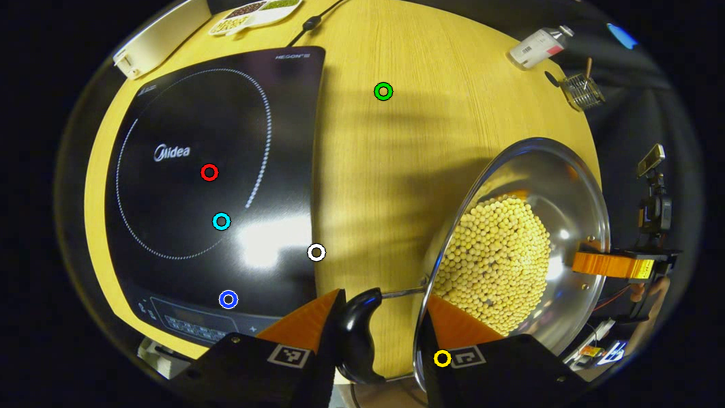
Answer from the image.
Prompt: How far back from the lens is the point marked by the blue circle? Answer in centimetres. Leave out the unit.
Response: 14.6

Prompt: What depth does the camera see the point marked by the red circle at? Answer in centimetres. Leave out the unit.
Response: 14.8

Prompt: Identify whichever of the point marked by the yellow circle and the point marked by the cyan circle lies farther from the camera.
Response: point marked by the cyan circle

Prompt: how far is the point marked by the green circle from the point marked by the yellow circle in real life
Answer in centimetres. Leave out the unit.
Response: 27.1

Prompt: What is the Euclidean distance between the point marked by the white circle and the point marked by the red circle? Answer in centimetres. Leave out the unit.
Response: 12.7

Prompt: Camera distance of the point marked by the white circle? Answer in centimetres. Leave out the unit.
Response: 19.9

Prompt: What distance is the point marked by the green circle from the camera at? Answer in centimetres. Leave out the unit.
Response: 22.1

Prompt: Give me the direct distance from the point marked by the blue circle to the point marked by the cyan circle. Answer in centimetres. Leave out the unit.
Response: 7.8

